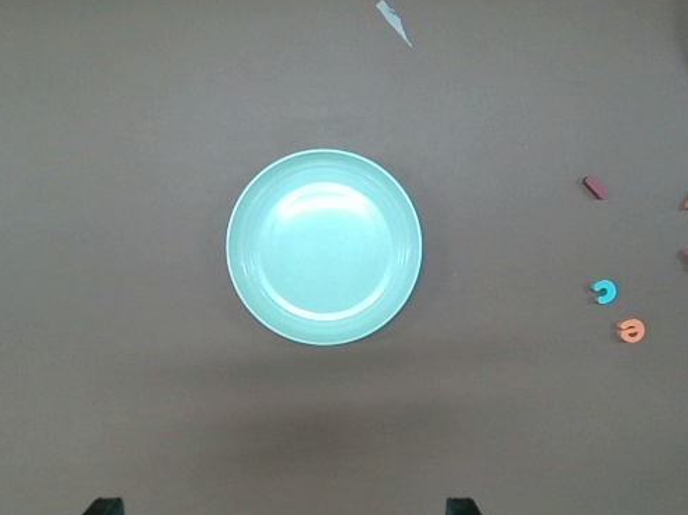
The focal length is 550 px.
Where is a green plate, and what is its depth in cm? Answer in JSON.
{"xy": [324, 238], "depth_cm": 56.3}
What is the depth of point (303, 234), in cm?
56.3
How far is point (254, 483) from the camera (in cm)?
60.3
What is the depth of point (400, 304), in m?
0.553
